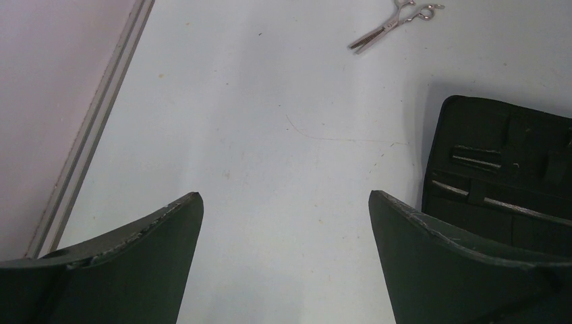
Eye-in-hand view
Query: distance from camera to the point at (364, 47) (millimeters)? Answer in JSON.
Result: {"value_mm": 410}
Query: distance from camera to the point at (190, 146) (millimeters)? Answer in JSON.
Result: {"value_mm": 360}
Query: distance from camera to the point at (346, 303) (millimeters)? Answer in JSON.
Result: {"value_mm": 303}
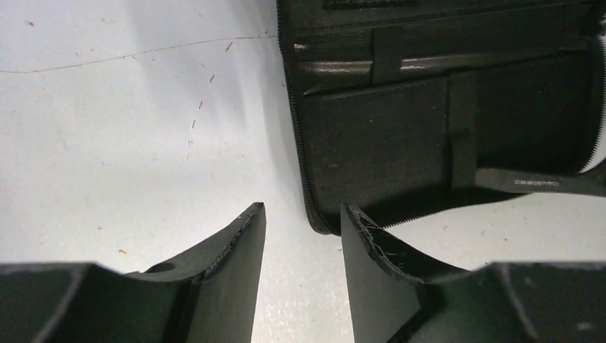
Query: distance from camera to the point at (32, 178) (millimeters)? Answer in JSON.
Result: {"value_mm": 158}
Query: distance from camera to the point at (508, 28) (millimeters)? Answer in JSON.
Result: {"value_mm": 186}
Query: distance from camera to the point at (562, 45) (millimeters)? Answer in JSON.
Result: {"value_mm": 197}
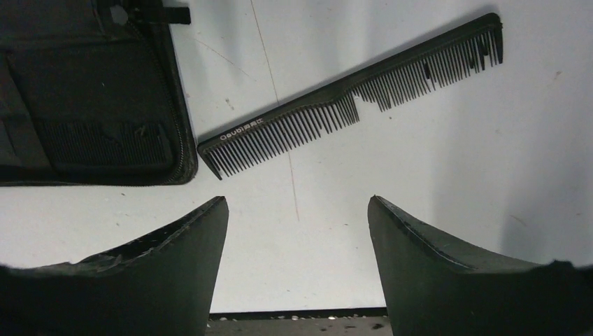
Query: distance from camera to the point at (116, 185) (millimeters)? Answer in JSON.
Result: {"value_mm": 206}
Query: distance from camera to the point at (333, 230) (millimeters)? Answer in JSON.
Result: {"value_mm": 219}
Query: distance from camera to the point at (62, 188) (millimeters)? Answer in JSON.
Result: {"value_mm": 226}
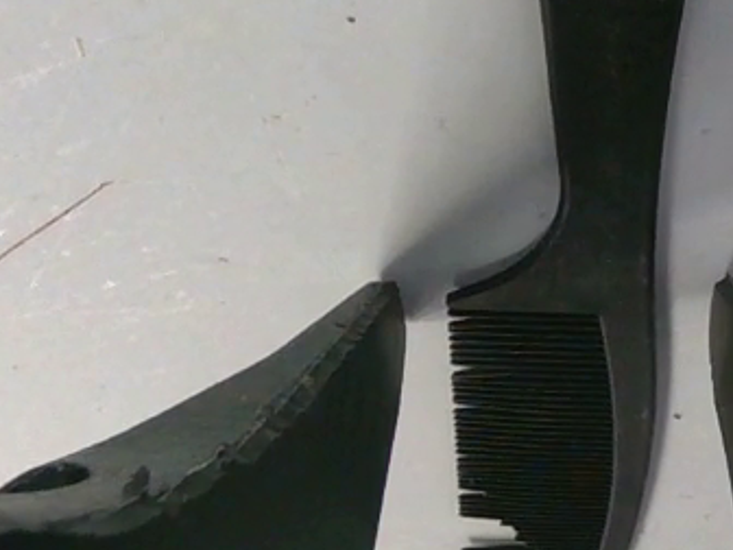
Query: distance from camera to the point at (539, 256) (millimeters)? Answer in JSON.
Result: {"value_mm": 140}
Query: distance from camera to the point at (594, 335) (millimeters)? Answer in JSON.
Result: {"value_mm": 150}
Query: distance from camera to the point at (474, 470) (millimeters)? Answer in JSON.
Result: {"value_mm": 183}
